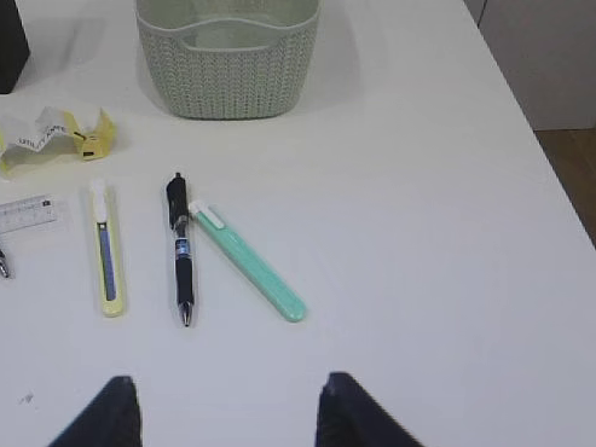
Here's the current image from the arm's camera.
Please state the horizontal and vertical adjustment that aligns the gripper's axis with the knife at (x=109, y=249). 7.8 cm left, 9.2 cm down
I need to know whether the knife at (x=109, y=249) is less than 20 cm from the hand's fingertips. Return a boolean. false
